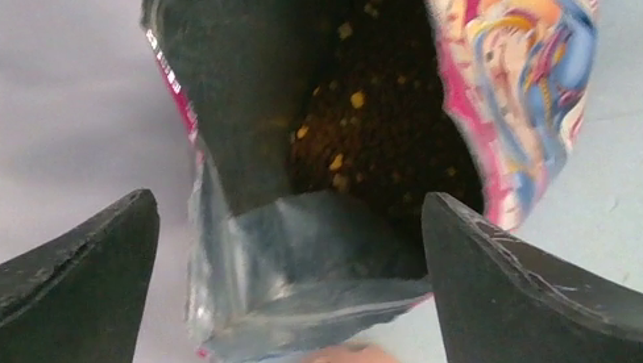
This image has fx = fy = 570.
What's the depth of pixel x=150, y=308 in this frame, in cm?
66.7 cm or so.
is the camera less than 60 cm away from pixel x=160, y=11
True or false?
true
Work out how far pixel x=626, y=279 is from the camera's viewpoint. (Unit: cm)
Somewhere near 43.8 cm.
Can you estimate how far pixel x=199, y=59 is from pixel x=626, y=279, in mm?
Best guess: 352 mm.
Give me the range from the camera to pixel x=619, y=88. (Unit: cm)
Maybe 42.7 cm.
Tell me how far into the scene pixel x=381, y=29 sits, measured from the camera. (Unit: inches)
The depth is 16.0 in.
